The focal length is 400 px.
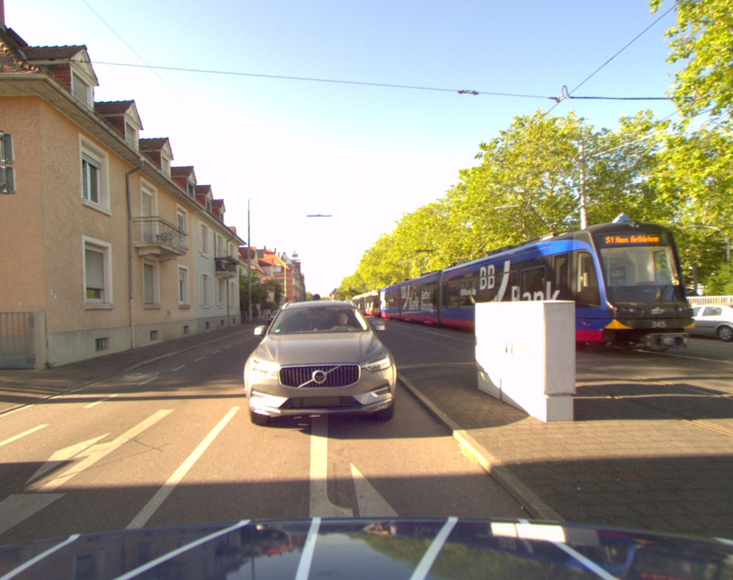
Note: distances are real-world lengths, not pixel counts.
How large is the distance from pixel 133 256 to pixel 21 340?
6.01 metres

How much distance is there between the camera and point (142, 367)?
10.9 metres

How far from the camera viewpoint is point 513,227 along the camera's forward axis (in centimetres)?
3670

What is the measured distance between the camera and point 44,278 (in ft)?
31.8

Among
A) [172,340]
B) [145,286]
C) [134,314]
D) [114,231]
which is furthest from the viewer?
[172,340]

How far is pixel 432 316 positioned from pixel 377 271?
55.0 m

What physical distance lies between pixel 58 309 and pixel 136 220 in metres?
5.84

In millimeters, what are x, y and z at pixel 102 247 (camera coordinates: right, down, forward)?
(-8884, -1424, 12545)

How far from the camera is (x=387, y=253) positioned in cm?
7555

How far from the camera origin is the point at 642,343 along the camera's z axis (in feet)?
34.8

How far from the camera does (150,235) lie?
16909 millimetres

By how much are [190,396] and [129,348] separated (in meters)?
8.50

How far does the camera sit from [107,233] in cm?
1288

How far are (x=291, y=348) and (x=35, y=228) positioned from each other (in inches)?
355

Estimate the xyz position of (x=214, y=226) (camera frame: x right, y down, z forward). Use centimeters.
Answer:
(-1059, -434, 2684)

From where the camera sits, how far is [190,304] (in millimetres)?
21272

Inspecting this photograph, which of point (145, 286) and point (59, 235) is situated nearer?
point (59, 235)

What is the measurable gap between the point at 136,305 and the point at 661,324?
53.7ft

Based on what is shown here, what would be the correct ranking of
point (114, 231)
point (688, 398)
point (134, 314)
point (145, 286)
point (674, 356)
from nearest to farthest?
point (688, 398) → point (674, 356) → point (114, 231) → point (134, 314) → point (145, 286)

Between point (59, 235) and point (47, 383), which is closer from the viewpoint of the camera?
point (47, 383)

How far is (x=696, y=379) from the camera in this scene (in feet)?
26.9

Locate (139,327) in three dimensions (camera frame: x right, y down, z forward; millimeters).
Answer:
(-9119, 1481, 14973)

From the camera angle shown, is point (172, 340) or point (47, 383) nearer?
point (47, 383)
